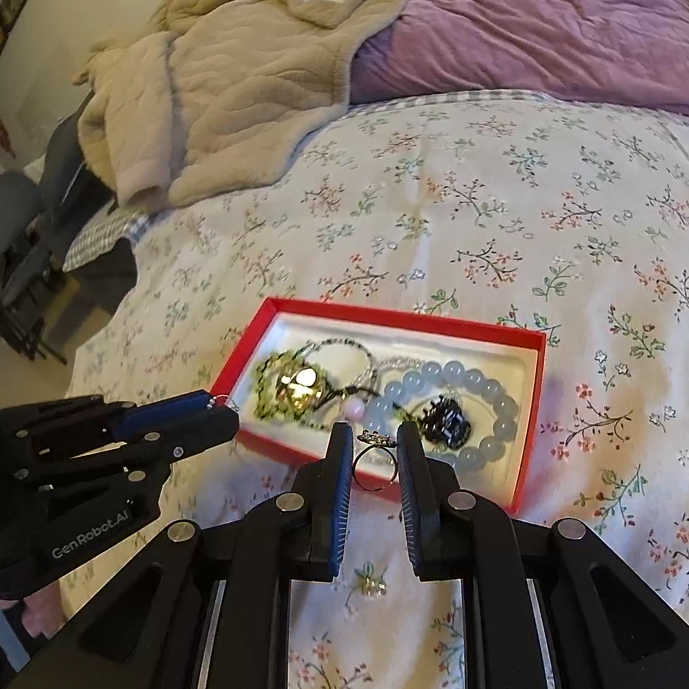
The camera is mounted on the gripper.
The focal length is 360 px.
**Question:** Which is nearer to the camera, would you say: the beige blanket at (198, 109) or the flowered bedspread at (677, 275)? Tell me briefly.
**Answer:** The flowered bedspread, by the look of it.

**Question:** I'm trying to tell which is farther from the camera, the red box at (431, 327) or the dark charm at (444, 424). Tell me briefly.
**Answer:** The red box is deeper.

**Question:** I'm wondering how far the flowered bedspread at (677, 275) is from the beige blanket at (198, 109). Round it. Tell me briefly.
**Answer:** Looks like 80 centimetres.

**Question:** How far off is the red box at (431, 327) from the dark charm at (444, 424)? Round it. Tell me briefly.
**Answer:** Best guess: 6 centimetres.

